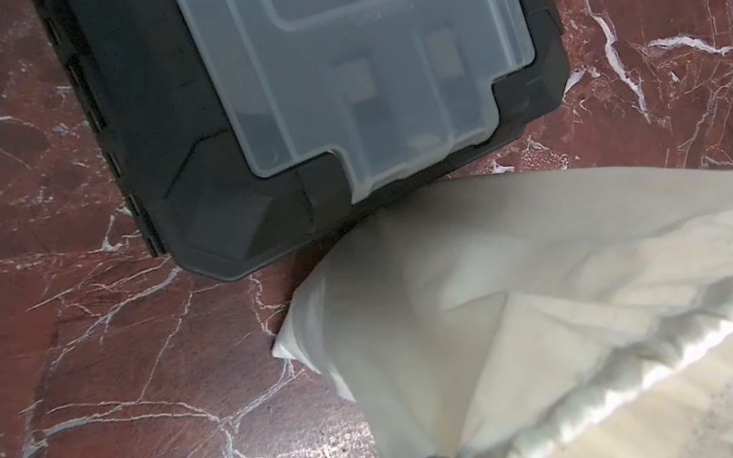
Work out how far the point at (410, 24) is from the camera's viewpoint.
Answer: about 19.0 cm
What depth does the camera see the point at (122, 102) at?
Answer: about 18.2 cm
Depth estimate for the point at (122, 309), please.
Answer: about 33.8 cm
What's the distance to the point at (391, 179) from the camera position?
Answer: about 20.0 cm
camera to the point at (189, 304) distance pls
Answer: about 34.8 cm
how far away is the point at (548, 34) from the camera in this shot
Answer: about 21.0 cm
